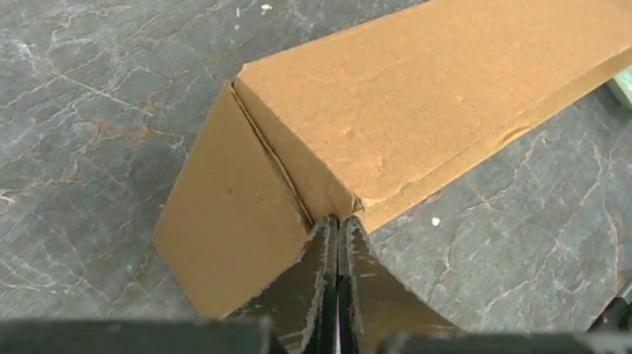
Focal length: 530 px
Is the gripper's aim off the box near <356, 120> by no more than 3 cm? Yes.
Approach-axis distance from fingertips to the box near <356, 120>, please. Roughly 29 mm ahead of the tips.
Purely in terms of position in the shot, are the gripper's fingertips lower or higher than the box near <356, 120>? The gripper's fingertips are lower in the shot.
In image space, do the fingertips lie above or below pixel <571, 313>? The fingertips appear above pixel <571, 313> in the picture.
